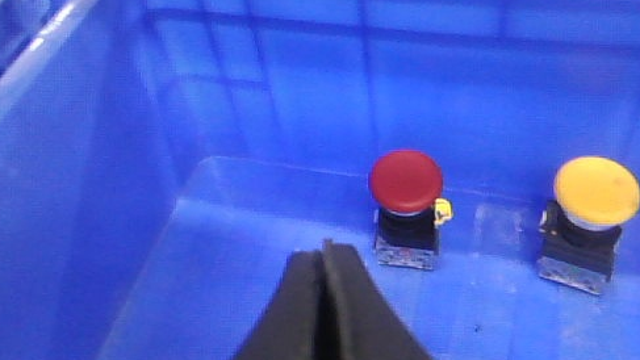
### Any idea how wide the red button at <404, 180> is (cm)? Leave out the unit.
3.6

### Give the 3D distance separating the blue bin at <188, 132> and the red button at <404, 180>. Use cm. Leave out the unit.
15.7

### I need to know which is nearer the camera, the red button at <404, 180> or the blue bin at <188, 132>.
red button

